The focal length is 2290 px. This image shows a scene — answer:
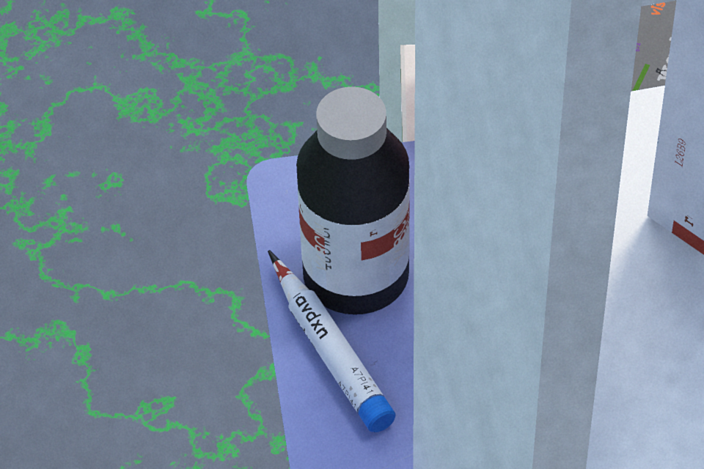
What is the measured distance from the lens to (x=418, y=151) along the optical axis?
2.604ft

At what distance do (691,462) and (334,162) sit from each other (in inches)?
12.48

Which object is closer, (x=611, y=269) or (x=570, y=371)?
(x=570, y=371)

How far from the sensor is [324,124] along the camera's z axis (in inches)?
38.49

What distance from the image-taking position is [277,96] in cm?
204.5

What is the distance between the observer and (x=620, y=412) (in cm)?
72.0

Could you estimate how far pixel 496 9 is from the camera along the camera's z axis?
0.606 meters

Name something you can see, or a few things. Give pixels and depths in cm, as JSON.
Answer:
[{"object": "marker", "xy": [335, 351], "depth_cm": 102.9}]

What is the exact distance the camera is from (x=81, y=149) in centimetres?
201.2

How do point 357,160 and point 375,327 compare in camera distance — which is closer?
point 357,160

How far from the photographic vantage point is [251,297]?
1.911 m

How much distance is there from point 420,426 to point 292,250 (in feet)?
0.596

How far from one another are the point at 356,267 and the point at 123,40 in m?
1.098

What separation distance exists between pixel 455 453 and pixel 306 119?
1210mm

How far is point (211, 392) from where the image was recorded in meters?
1.855

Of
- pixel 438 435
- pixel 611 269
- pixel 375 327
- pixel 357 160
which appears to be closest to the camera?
pixel 611 269

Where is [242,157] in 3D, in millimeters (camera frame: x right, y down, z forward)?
(-96, -68, 2003)

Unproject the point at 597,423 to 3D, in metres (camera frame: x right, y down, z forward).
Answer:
(0.077, 0.059, 0.718)
